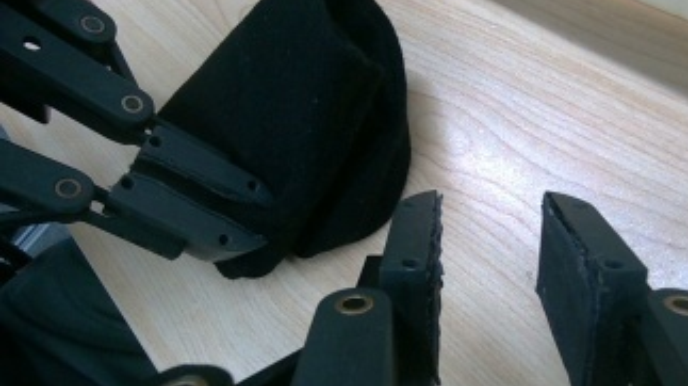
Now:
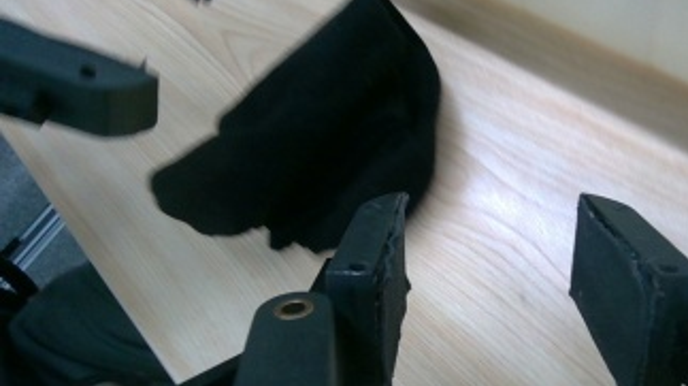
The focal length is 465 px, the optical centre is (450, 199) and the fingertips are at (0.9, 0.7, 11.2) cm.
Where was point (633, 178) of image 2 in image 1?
[658, 143]
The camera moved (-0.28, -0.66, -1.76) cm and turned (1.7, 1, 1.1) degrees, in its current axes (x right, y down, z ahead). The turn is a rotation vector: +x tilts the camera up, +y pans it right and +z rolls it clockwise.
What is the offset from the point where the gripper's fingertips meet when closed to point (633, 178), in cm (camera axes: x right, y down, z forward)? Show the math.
Same point in image 1: (658, 143)
Lens distortion: small
With the camera's turn undone = (658, 143) rotated by (-1.7, -1, -1.1) degrees = (647, 153)
Parallax in y = 153 - 178 = -25 px
Pixels from centre = 153 - 199 = -46 px
Depth = (focal length * move down - pixels from centre * move ahead) / parallax = (465 * (-0.66) - (-46) * (-1.76)) / (-25) = (-306.9 - 80.96) / (-25) = -387.86 / (-25) = 15.5 cm
Right of the camera = (x - centre x) * depth / focal length = (633 - 450) * 15.5 / 465 = 6.1 cm
Down from the camera = (y - centre y) * depth / focal length = (178 - 199) * 15.5 / 465 = -0.7 cm
Offset = (right, down, depth) - fingertips = (6.1, -0.7, 15.5) - (0.9, 0.7, 11.2) = (5.2, -1.4, 4.3) cm
Between the fingers? no
